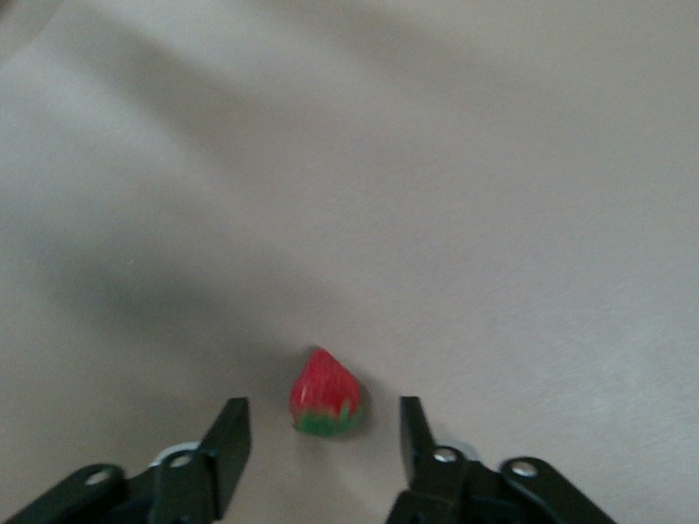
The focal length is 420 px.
<question>what's the forward distance to the red strawberry from the fingertips along the gripper's pointing direction
[centimeters] Digits only.</question>
<answer>2.6</answer>
